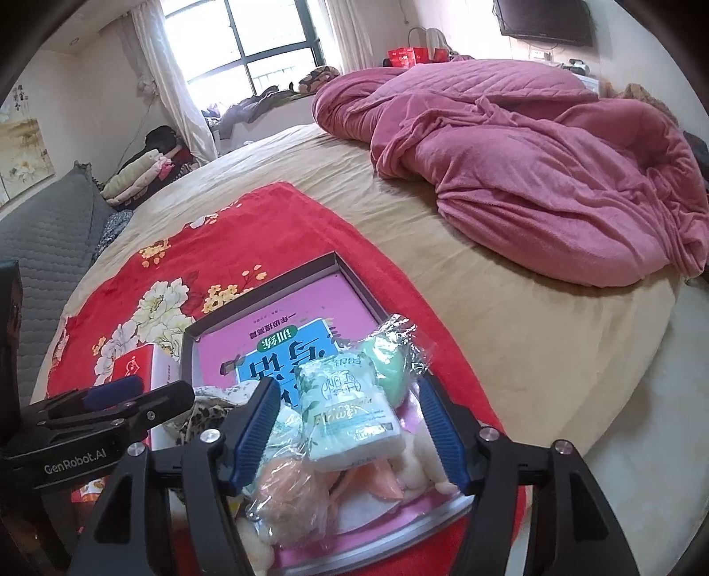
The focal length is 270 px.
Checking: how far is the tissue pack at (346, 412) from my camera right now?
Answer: Close to 14 cm.
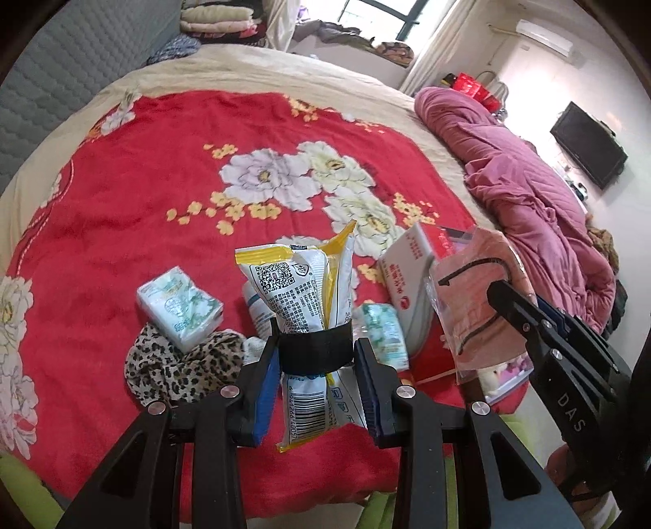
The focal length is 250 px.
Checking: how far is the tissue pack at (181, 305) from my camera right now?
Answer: Close to 19 cm.
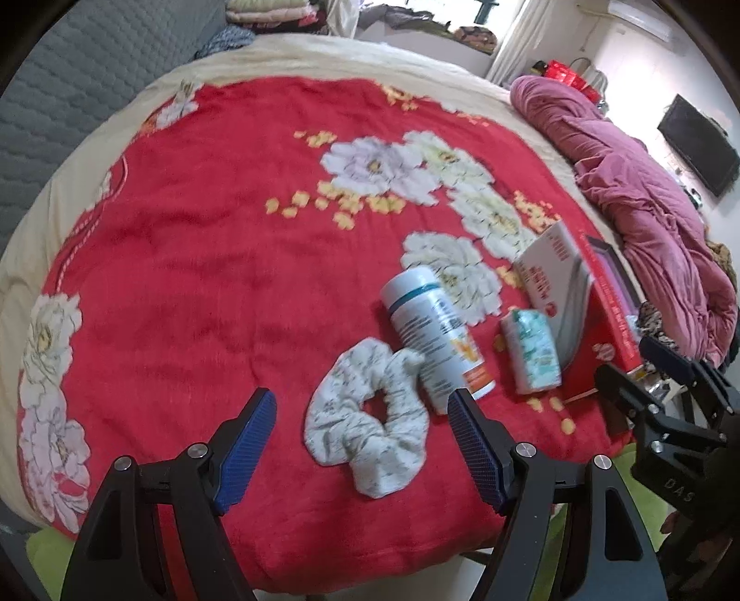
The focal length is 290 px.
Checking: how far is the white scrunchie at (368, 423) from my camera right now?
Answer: Close to 17 cm.
